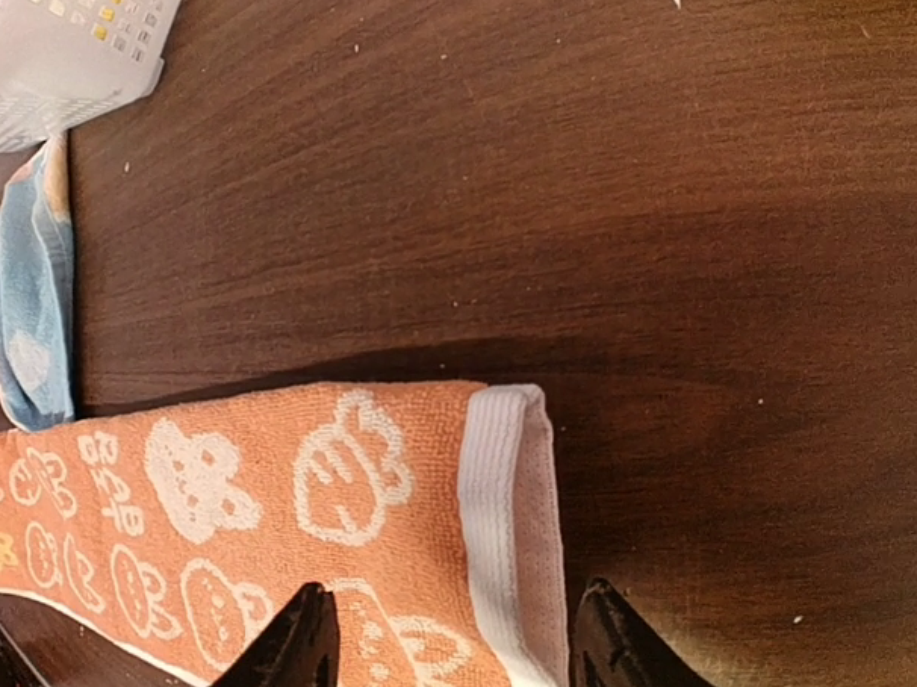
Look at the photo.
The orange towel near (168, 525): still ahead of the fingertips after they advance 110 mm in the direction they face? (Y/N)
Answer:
N.
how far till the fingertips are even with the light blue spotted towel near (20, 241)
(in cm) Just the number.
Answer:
22.2
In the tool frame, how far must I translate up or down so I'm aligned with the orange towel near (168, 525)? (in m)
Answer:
0.056 down
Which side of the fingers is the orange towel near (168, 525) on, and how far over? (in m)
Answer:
0.115 to the left
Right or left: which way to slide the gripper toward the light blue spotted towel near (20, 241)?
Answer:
left
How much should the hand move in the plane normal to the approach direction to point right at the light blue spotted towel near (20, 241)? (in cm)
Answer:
31.5 to the left, 3.5 up
